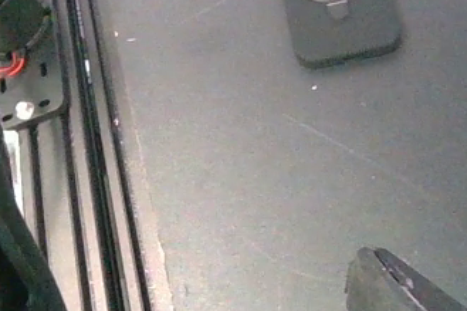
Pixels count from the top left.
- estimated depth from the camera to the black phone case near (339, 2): 41.4cm
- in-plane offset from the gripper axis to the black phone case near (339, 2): right: 11.4cm and down: 5.3cm
